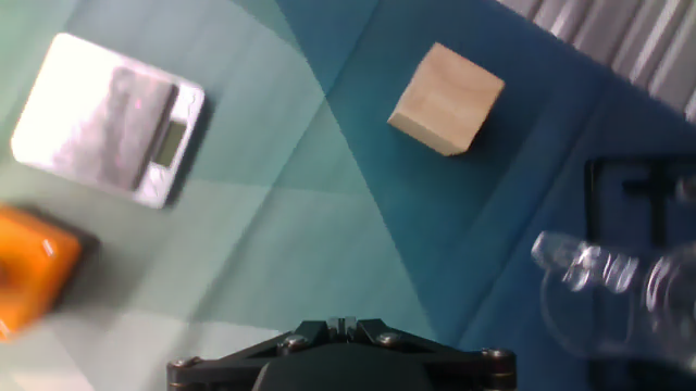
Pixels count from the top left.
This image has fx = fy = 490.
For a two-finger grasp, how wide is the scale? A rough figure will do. 0.13 metres
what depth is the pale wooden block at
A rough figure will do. 0.36 metres
